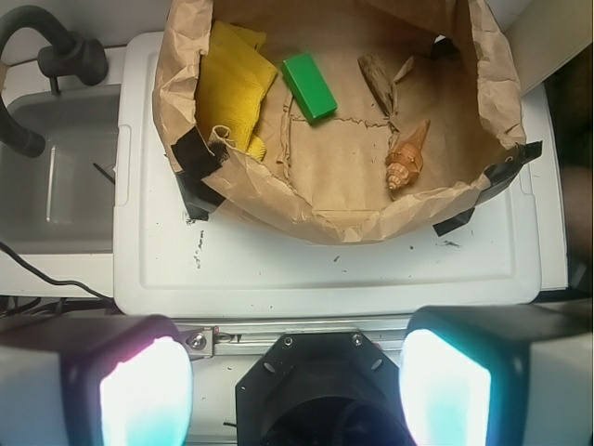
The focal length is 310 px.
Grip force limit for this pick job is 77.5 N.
**Estimate the distance that separates the spot at (102,123) and the yellow cloth seen at (231,82). In mm, please. Format: JSON**
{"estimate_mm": 204}

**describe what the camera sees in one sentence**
An open brown paper bag held with black tape sits on a white surface beside a grey sink, with a yellow cloth, a green block, a spiral shell and a brown wood-like piece inside, and the gripper at the bottom edge.

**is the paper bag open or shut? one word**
Open

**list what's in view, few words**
paper bag, yellow cloth, green block, shell, brown wood-like piece, sink, faucet, gripper

**Give me the depth of the sink basin seen at (57,177). In mm, please. Format: JSON**
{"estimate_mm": 381}

**Is it the case that the rolled-down brown paper bag seen at (306,217) is closer to the camera than the green block seen at (308,85)? Format: JSON**
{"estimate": true}

**Camera distance of the yellow cloth seen at (231,82) in mm? Format: JSON**
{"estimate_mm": 267}

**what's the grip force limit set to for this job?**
77.5 N

